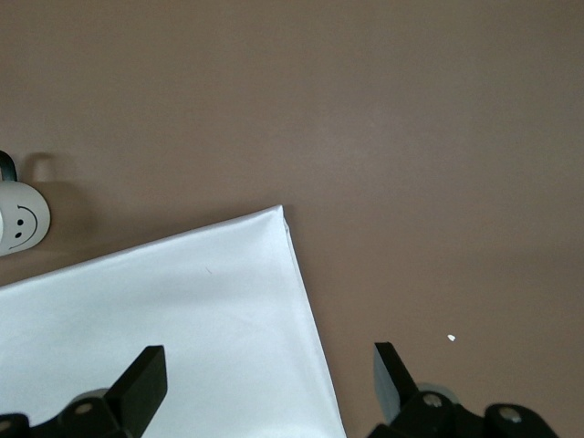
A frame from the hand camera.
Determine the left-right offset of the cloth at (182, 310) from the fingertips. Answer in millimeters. 131 mm to the left
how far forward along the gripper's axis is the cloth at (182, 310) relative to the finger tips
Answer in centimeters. 28.7 cm
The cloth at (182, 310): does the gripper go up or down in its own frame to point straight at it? down
